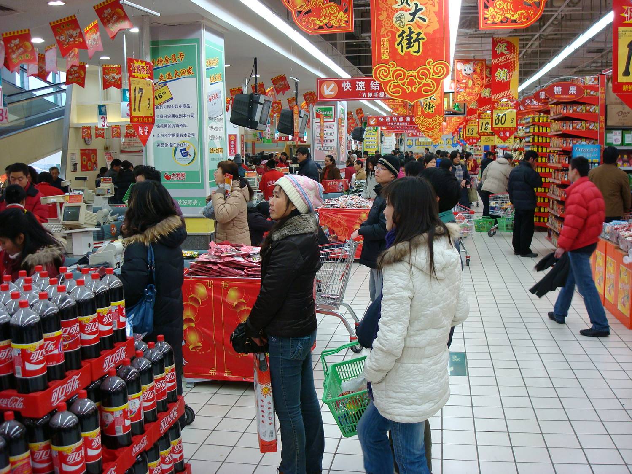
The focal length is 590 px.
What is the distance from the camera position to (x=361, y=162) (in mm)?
15977

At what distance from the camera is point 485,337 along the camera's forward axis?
5828mm

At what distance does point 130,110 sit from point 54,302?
190 inches

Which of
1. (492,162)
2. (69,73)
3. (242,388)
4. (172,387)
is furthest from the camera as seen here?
(492,162)

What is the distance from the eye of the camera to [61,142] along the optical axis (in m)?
18.2

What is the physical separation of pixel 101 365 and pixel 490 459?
2.40 metres

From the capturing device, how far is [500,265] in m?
9.45

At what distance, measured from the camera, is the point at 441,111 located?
1475cm

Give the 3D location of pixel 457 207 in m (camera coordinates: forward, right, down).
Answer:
(11.00, 2.65, -0.56)

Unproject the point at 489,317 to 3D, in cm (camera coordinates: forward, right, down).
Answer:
(654, 194, 90)

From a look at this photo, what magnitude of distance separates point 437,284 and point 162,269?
1652 mm

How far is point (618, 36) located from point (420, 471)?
491 centimetres

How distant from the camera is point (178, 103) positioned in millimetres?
7770

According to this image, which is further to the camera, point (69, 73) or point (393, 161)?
point (69, 73)

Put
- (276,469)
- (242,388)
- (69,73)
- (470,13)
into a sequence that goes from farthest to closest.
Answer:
(470,13)
(69,73)
(242,388)
(276,469)

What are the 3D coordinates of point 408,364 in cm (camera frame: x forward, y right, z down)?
(250, 40, 54)

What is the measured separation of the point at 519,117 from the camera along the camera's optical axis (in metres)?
19.5

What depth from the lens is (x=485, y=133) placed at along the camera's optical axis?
1805 centimetres

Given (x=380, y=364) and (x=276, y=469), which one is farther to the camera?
(x=276, y=469)

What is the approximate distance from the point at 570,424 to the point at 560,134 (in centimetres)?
842

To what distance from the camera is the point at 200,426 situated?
13.1 ft

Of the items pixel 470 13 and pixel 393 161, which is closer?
pixel 393 161

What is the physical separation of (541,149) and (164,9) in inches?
344
